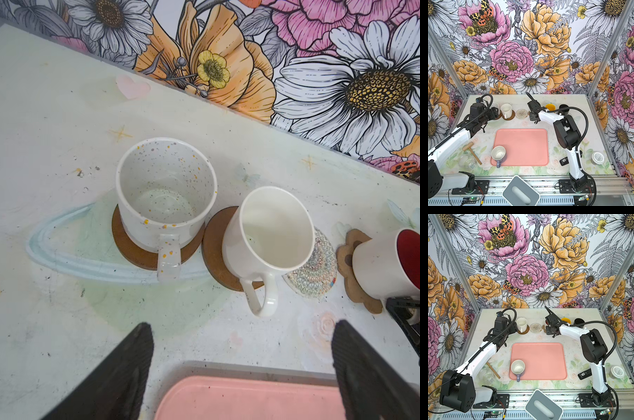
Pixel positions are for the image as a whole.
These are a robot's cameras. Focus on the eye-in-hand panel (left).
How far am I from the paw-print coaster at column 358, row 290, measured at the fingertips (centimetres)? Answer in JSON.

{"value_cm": 33.4}

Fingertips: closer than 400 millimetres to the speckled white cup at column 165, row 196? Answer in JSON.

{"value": true}

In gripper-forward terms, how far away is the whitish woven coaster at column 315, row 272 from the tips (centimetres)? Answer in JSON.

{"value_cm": 20.6}

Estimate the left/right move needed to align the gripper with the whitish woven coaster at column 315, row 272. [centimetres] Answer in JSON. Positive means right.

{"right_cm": 10.8}

